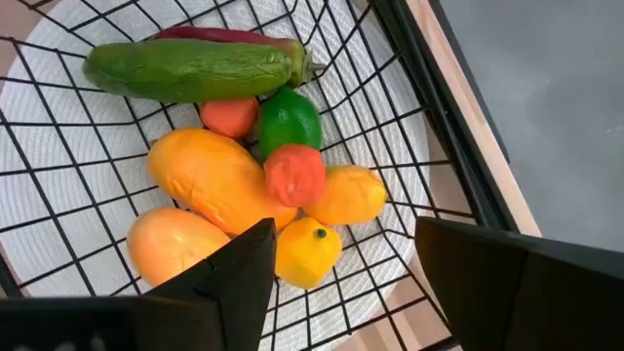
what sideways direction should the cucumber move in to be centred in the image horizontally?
right
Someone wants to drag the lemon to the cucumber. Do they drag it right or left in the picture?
left
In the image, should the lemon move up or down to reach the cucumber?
up
